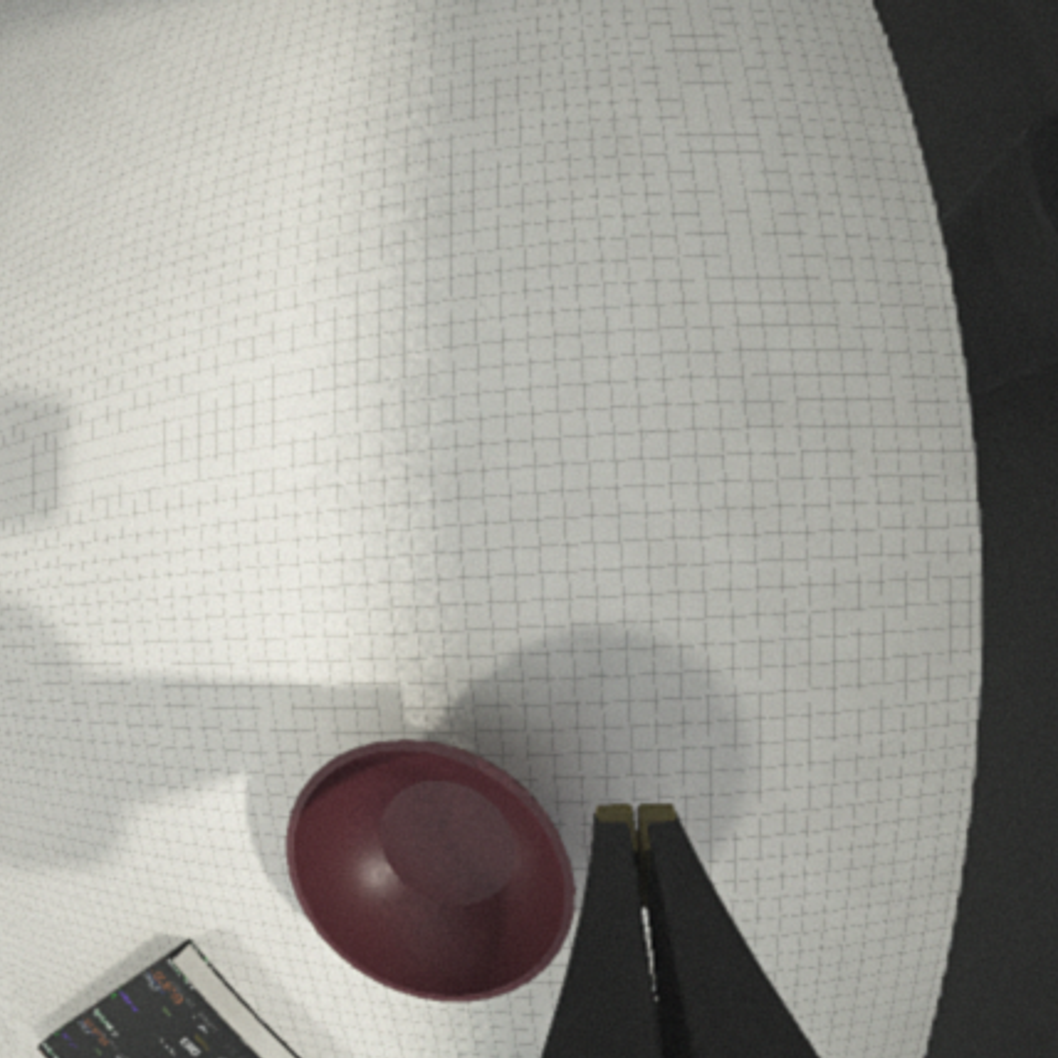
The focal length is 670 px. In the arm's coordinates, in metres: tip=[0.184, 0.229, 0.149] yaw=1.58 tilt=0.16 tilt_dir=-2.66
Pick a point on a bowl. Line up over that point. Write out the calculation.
Bowl: at (431, 871)
Going straight down, the gripper lands at: (633, 718)
Error right in the picture ≈ -0.069 m
Error up in the picture ≈ -0.057 m
Picture right, in the arm's axes = (cos(yaw), sin(yaw)) = (cos(1.58), sin(1.58)) = (-0.009, 1.000)
Picture up, in the arm's axes = (-sin(yaw), cos(yaw)) = (-1.000, -0.009)
Move = error right · picture right + error up · picture up = -0.069 · (-0.009, 1.000) + (-0.057) · (-1.000, -0.009) = (0.058, -0.068) m
Goal = tip + move = (0.184, 0.229) + (0.058, -0.068) = (0.242, 0.161) m
Distance to move = √(0.058² + (-0.068)²) = 0.089 m
Lined up already (within 0.02 m)? 0.089 ≥ 0.02, so no
